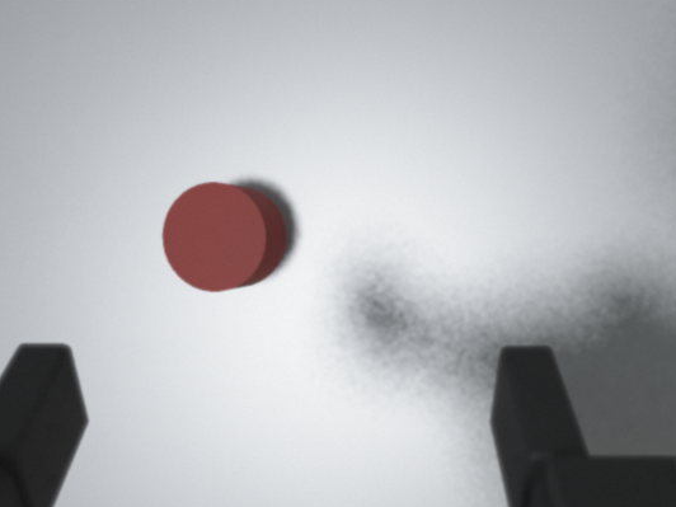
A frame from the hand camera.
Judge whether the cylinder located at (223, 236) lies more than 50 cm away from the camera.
No.
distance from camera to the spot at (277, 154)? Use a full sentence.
The spot at (277, 154) sits 24.4 cm from the camera.
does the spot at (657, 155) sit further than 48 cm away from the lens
No.
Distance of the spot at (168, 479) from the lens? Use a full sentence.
The spot at (168, 479) has a depth from the camera of 25.6 cm.
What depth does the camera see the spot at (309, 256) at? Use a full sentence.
The spot at (309, 256) sits 24.2 cm from the camera.
